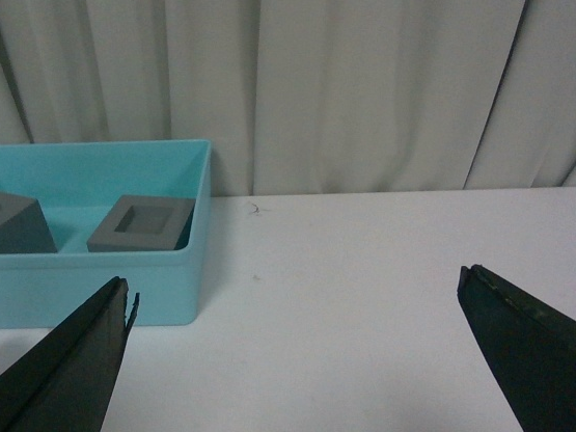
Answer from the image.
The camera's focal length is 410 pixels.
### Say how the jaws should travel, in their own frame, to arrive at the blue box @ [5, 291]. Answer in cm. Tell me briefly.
23.3 cm left, 20.7 cm down and 20.7 cm forward, gripper frame.

